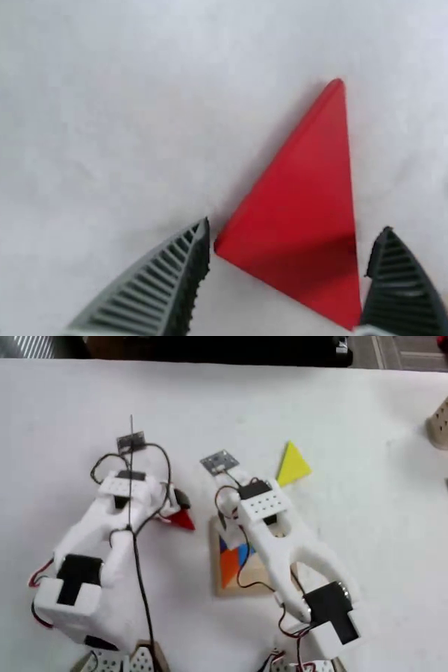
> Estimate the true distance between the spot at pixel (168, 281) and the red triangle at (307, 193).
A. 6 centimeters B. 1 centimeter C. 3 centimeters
A. 6 centimeters
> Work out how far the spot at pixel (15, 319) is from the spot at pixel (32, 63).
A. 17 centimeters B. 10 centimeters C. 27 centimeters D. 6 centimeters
B. 10 centimeters
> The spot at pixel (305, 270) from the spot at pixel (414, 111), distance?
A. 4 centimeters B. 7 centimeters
B. 7 centimeters
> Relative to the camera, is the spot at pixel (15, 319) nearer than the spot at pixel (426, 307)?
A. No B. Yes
A. No
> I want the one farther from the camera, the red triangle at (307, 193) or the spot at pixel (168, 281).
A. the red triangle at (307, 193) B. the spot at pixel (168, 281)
A. the red triangle at (307, 193)
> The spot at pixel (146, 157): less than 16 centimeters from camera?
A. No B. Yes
B. Yes
